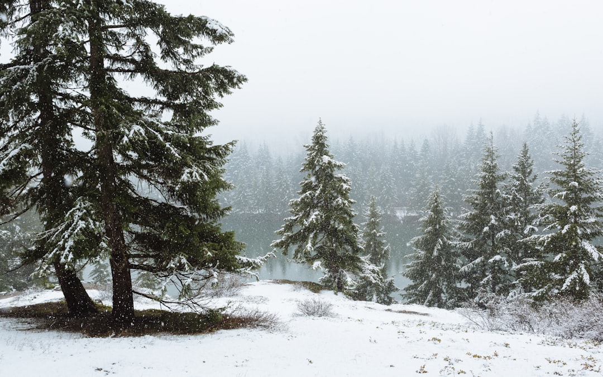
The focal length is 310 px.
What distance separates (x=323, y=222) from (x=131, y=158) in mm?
14151

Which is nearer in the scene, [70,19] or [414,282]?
[70,19]

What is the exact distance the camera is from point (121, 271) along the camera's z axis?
8742mm

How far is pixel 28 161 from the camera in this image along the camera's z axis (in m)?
7.73

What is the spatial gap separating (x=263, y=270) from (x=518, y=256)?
1376 inches

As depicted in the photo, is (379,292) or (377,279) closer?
(377,279)

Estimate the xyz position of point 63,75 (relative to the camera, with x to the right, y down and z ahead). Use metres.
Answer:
(-5.80, -2.76, 7.55)

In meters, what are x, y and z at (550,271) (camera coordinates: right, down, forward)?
(13.70, 4.55, 17.06)

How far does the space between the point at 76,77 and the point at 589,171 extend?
22910mm

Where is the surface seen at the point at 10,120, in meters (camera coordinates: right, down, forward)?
(-8.42, -1.95, 8.95)

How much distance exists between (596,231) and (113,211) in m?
22.9

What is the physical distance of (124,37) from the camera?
9000 millimetres

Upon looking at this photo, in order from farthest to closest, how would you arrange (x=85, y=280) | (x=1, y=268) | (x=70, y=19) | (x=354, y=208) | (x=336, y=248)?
(x=354, y=208), (x=85, y=280), (x=1, y=268), (x=336, y=248), (x=70, y=19)

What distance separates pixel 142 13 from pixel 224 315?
977cm

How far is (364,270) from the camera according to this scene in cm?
2055

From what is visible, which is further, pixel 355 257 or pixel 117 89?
pixel 355 257

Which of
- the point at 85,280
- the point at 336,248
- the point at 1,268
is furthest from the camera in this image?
the point at 85,280

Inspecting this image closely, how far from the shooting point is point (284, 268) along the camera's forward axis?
47750 mm

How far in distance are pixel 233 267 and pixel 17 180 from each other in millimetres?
5743

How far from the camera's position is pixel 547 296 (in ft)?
54.3

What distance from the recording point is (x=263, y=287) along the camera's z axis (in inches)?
845

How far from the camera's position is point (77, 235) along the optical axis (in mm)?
6602

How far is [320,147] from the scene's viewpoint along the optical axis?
67.1ft
